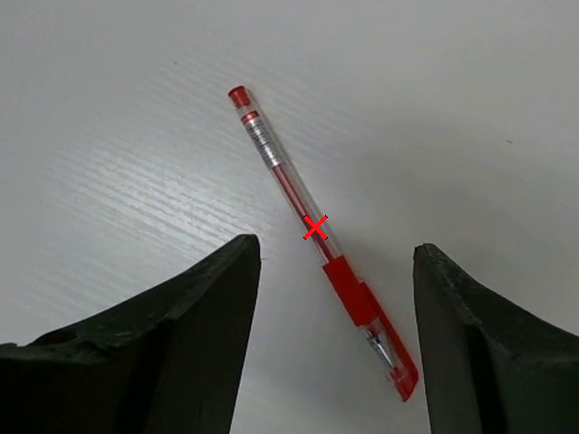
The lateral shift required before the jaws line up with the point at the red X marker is 1.1 cm to the left.
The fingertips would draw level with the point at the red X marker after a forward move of 4.5 cm.
